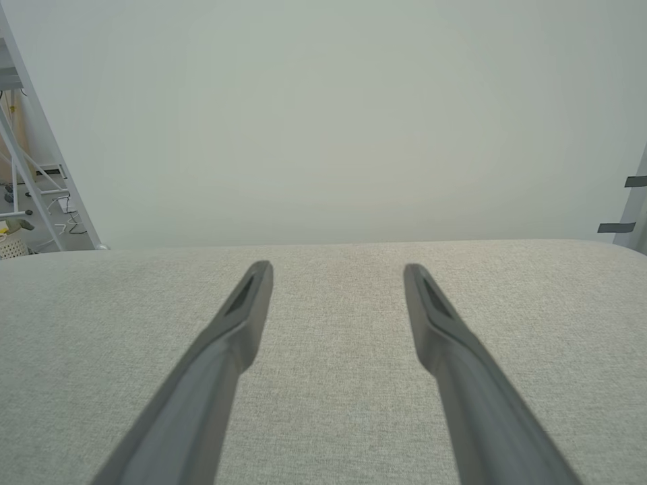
Q: If I'm looking through this camera, how far away is the spot at pixel [456, 353]?
A: 73 millimeters
Q: camera to the spot at pixel [277, 29] distance pls
A: 555 millimeters
Q: How far away from the viewer does the spot at pixel [261, 126] sit?
A: 639 millimeters
Q: Which has more distance from the camera: the spot at pixel [171, 201] or the spot at pixel [213, 376]?
A: the spot at pixel [171, 201]
Q: Please report the distance between the lens and the spot at pixel [332, 282].
A: 388 millimeters
Q: In three-dimensional space, how far apart are the spot at pixel [277, 29] and the spot at pixel [261, 126]?
A: 167 millimeters
Q: is the camera less than 400 millimeters away from the spot at pixel [118, 82]
Return a boolean.
A: false
